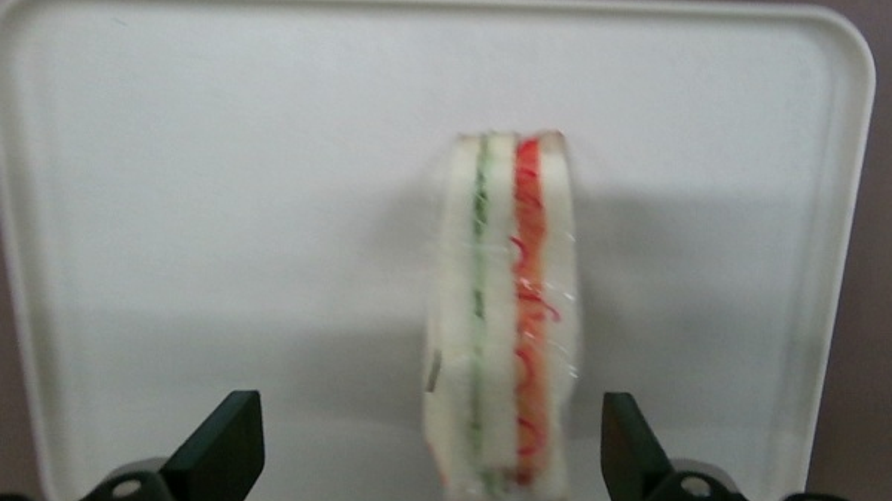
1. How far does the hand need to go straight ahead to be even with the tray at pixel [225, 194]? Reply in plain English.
It's 107 millimeters.
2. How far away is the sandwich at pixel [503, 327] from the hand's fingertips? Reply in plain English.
It's 47 millimeters.
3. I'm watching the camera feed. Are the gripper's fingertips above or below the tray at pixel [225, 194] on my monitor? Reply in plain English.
The gripper's fingertips appear below the tray at pixel [225, 194] in the picture.
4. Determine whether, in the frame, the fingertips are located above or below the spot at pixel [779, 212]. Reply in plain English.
In the frame, the fingertips are below the spot at pixel [779, 212].
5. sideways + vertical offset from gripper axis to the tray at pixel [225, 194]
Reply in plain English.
Move the gripper 103 millimeters left and 45 millimeters up.
